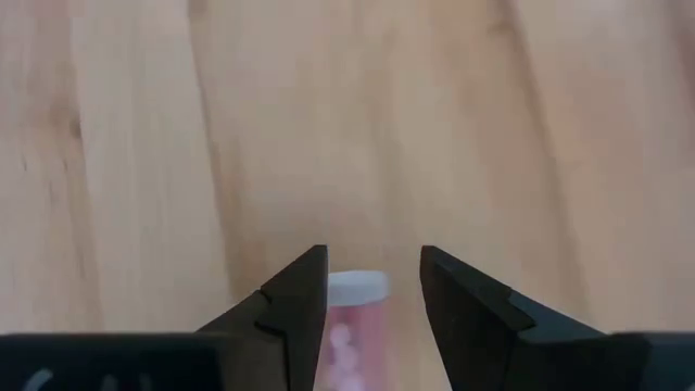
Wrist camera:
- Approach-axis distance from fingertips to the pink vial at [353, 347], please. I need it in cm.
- 0.8 cm
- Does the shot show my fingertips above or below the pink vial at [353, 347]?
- above
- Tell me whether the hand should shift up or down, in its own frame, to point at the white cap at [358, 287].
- down
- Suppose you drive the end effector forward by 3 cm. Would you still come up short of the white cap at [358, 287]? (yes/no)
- no
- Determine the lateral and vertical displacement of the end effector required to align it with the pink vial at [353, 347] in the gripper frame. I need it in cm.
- left: 0.8 cm, down: 4.3 cm
